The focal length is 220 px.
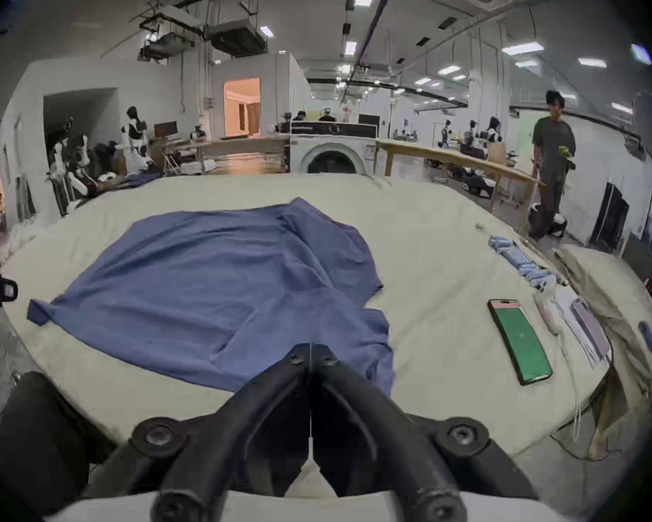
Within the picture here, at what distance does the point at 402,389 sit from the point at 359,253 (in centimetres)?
24.0

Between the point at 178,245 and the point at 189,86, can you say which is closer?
the point at 178,245

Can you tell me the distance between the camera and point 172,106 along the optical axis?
3.832 m

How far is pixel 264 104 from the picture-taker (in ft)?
16.141

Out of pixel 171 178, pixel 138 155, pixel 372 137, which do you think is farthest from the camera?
pixel 138 155

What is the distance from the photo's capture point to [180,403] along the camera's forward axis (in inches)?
6.40

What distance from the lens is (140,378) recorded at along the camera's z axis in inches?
6.65

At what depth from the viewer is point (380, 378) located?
21.2cm

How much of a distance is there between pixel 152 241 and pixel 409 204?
0.751 meters

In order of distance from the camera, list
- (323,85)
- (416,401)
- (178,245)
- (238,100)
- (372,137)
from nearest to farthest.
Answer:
(416,401) → (178,245) → (372,137) → (238,100) → (323,85)

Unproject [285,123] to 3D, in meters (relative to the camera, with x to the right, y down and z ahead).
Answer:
(-0.501, -1.769, 2.428)

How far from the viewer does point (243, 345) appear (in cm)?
23.1

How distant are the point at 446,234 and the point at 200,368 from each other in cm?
59.3

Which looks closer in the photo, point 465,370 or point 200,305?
point 465,370

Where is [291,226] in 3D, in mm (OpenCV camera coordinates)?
(-71, -71, 442)

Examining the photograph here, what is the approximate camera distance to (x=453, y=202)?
791 mm

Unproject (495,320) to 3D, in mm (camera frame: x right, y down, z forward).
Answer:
(278, 99, 284)

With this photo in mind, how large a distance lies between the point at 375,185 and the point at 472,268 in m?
0.592

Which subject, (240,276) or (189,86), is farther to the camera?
(189,86)

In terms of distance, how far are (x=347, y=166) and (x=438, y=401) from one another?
58.89 inches

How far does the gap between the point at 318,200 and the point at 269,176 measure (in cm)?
44.4

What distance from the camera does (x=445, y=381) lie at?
0.211 meters

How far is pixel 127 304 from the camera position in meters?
0.240
